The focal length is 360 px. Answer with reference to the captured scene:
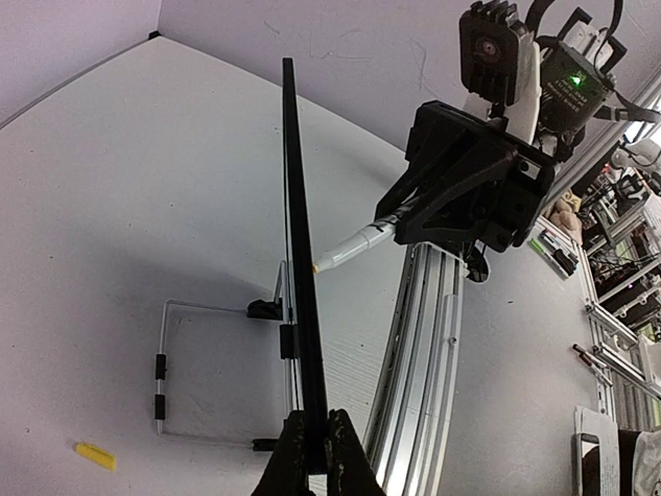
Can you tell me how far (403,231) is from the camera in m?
0.170

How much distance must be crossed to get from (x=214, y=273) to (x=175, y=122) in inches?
11.83

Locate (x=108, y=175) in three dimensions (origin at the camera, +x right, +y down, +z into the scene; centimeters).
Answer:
(-31.8, -10.2, 43.4)

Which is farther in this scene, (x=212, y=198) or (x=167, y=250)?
(x=212, y=198)

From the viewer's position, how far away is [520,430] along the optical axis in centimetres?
45.1

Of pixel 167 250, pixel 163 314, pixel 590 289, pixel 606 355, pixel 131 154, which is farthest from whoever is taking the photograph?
pixel 590 289

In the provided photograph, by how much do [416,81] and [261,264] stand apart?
507 millimetres

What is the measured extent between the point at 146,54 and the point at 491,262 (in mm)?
853

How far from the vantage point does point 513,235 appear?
0.204 m

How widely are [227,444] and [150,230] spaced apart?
0.907ft

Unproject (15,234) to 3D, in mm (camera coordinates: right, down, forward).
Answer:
(-399, -15, 327)

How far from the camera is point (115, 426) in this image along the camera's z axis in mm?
278

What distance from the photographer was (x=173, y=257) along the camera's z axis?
412 mm

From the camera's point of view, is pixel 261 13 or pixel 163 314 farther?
pixel 261 13

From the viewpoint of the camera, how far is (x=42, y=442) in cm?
23.2

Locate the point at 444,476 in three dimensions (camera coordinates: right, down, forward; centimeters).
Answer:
(14.5, 28.9, 37.1)

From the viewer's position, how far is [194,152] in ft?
1.711

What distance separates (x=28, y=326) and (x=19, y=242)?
116 millimetres

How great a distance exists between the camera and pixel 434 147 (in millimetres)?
190

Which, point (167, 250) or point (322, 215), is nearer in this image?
point (167, 250)

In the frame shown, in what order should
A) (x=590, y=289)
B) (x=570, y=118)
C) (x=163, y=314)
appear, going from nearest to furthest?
1. (x=570, y=118)
2. (x=163, y=314)
3. (x=590, y=289)

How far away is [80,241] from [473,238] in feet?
1.407

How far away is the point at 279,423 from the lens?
35.1 centimetres
